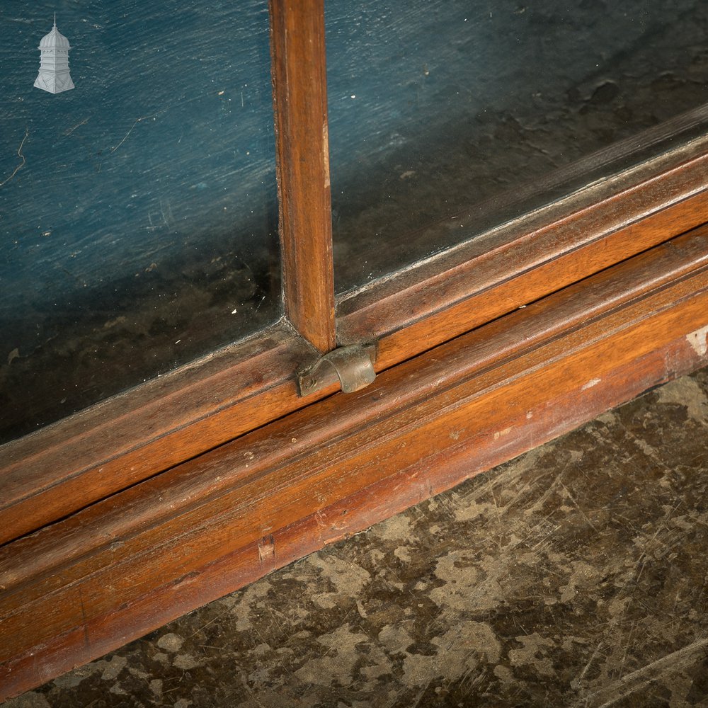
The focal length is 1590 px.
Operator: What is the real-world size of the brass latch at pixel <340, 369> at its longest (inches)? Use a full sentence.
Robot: The longest visible dimension of the brass latch at pixel <340, 369> is 2.0 inches.
